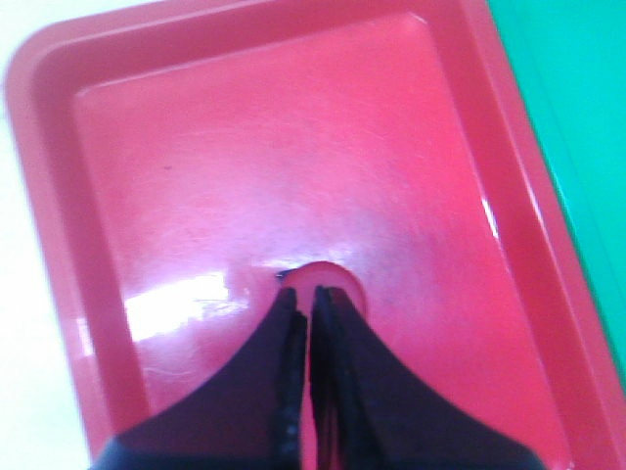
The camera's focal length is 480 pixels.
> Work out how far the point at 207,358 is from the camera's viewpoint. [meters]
Around 0.255 meters
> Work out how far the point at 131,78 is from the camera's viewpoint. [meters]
Around 0.275 meters
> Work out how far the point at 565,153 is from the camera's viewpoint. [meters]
Around 0.283 meters
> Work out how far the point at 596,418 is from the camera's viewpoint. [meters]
Around 0.250 meters
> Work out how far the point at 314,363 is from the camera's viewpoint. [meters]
Around 0.110 meters
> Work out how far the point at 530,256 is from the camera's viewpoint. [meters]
Around 0.264 meters
